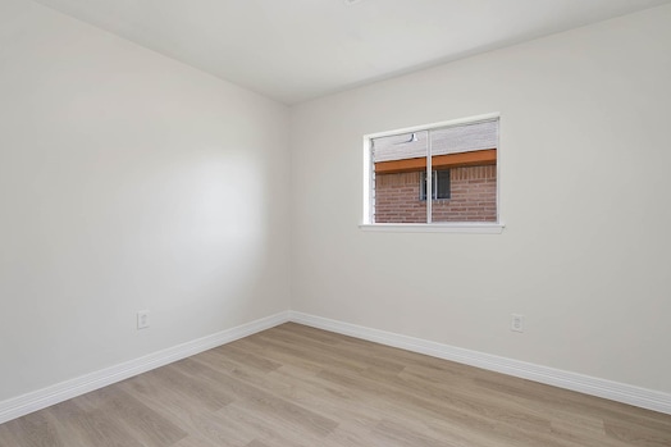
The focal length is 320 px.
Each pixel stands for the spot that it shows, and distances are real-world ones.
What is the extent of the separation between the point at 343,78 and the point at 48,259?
2.69 meters

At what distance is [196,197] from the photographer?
2963 millimetres

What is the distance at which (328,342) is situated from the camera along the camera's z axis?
316 centimetres

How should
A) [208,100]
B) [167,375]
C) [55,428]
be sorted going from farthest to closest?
[208,100], [167,375], [55,428]

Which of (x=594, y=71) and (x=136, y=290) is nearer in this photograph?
(x=594, y=71)

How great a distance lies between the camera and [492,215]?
8.76 feet

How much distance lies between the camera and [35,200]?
82.0 inches

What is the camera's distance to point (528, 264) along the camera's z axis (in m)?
2.39

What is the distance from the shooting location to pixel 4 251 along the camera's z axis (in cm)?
197

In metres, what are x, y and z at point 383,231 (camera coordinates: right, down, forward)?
(0.47, 0.07, 3.14)

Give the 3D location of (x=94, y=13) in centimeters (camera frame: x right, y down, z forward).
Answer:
(-158, -138, 216)

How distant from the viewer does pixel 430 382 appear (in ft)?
7.75

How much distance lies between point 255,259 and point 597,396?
3036mm

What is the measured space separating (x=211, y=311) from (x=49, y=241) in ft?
4.47

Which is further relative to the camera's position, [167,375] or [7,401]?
[167,375]

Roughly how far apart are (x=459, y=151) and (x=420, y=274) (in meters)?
1.14

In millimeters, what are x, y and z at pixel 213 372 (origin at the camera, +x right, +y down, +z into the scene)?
(-944, 1150, 2561)

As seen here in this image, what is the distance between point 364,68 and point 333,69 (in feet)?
0.91

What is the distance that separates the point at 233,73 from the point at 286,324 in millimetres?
2659

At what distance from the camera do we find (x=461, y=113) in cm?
267

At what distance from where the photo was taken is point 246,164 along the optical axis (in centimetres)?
340

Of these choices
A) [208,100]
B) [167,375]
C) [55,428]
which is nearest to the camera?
[55,428]

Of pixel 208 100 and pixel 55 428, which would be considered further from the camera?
pixel 208 100
